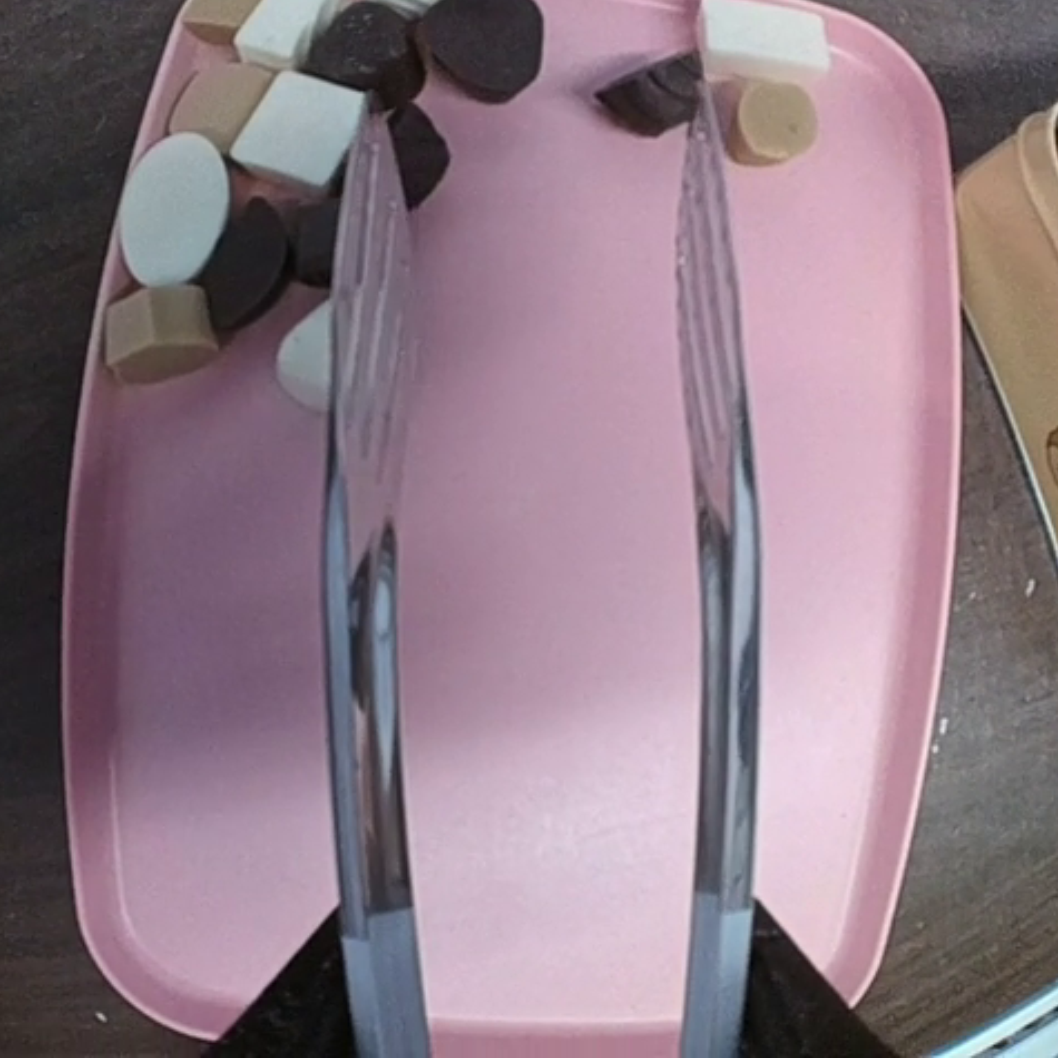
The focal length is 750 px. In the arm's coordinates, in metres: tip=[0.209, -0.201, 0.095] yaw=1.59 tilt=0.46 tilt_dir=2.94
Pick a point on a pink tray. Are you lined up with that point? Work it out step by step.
Pink tray: pixel (549, 522)
Spot straight below the gripper: (510, 770)
Offset right in the image ≈ 0.009 m
Offset up in the image ≈ 0.061 m
Image right, in the arm's axes = (cos(yaw), sin(yaw)) = (cos(1.59), sin(1.59)) = (-0.019, 1.000)
Image up, in the arm's axes = (-sin(yaw), cos(yaw)) = (-1.000, -0.019)
Move = offset right * image right + offset up * image up = 0.009 * (-0.019, 1.000) + 0.061 * (-1.000, -0.019) = (-0.061, 0.008) m
New position = tip + move = (0.209, -0.201) + (-0.061, 0.008) = (0.148, -0.193) m
Distance to move = sqrt((-0.061)^2 + 0.008^2) = 0.062 m
Lined up (within 0.02 m)? 0.062 >= 0.02, so no
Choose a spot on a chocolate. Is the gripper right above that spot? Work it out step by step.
Chocolate: pixel (479, 38)
Spot straight below the gripper: (510, 770)
Offset right in the image ≈ -0.011 m
Offset up in the image ≈ 0.179 m
Image right, in the arm's axes = (cos(yaw), sin(yaw)) = (cos(1.59), sin(1.59)) = (-0.019, 1.000)
Image up, in the arm's axes = (-sin(yaw), cos(yaw)) = (-1.000, -0.019)
Move = offset right * image right + offset up * image up = -0.011 * (-0.019, 1.000) + 0.179 * (-1.000, -0.019) = (-0.179, -0.014) m
New position = tip + move = (0.209, -0.201) + (-0.179, -0.014) = (0.030, -0.215) m
Distance to move = sqrt((-0.179)^2 + (-0.014)^2) = 0.180 m
Lined up (within 0.02 m)? 0.180 >= 0.02, so no
